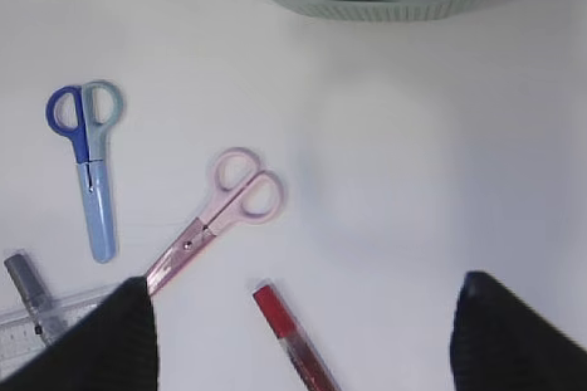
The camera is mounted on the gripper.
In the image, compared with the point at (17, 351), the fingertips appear higher.
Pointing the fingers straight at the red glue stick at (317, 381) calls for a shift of 0.5 in right and 8.2 in down.
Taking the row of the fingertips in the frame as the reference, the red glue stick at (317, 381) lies below it.
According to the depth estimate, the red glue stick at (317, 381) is 15.0 in from the camera.
